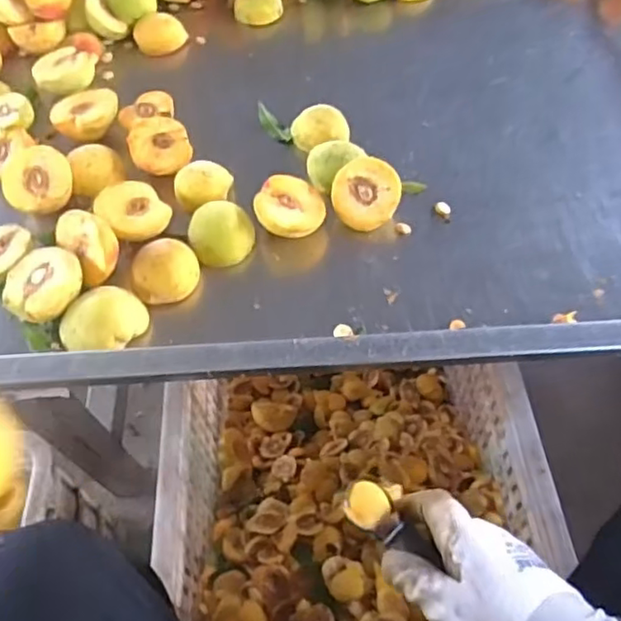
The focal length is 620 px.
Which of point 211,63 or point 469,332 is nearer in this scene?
point 469,332

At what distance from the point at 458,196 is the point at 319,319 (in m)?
0.18

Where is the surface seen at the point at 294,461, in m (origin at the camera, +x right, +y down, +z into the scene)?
(-0.019, 0.181, 0.747)

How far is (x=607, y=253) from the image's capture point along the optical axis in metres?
0.53

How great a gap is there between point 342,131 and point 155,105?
19.6 centimetres

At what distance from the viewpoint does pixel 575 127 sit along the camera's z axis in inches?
24.52

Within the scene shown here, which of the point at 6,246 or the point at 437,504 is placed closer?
the point at 437,504

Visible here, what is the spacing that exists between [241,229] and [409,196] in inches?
6.42

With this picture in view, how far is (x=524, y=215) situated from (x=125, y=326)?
36.4 centimetres

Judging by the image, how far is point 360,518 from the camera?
16.03 inches

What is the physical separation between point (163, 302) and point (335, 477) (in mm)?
298

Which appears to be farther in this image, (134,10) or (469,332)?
(134,10)

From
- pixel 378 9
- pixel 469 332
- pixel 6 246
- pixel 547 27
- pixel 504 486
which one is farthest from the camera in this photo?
pixel 378 9

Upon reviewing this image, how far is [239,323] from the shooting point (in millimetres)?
517

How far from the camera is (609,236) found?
0.54 metres

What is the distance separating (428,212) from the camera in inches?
22.40

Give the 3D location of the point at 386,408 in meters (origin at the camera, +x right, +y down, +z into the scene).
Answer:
(0.101, 0.129, 0.822)

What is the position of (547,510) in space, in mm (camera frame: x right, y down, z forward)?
(208, 176, 547)

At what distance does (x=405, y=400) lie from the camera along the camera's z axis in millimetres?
833

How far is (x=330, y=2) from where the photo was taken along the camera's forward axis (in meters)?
0.79

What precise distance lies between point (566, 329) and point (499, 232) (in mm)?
141

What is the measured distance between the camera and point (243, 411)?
85.6cm

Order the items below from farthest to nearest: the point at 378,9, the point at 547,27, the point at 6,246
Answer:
the point at 378,9 → the point at 547,27 → the point at 6,246
